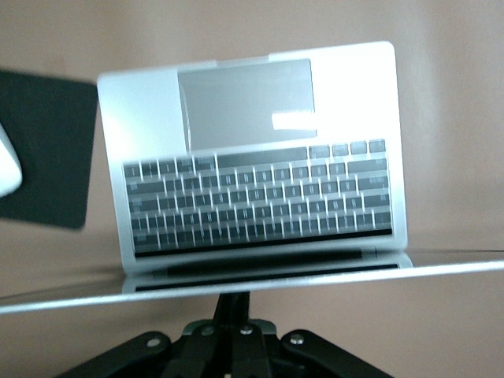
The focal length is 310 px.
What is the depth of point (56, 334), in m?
0.341
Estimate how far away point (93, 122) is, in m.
0.322
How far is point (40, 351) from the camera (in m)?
0.343
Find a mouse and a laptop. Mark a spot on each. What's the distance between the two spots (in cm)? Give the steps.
Mouse: at (11, 176), depth: about 31.5 cm
Laptop: at (264, 157), depth: about 31.4 cm
Offset across the image: about 26.5 cm
Depth offset = 31.5 - 31.4 = 0.1 cm
Total distance = sqrt(offset across the image^2 + depth offset^2) = sqrt(26.5^2 + 0.1^2) = 26.5 cm
